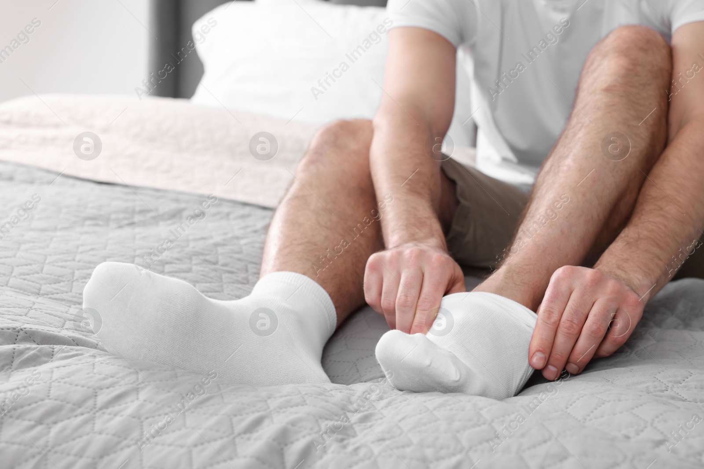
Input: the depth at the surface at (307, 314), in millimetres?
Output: 966 millimetres
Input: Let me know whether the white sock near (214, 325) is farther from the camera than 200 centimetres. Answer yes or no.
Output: no
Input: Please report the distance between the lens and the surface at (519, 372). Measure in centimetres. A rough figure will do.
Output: 89 centimetres
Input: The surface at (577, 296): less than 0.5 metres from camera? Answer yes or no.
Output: no
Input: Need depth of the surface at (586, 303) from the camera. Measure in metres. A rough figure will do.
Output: 0.90 metres
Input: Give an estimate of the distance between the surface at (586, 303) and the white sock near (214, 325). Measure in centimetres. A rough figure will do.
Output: 39 centimetres
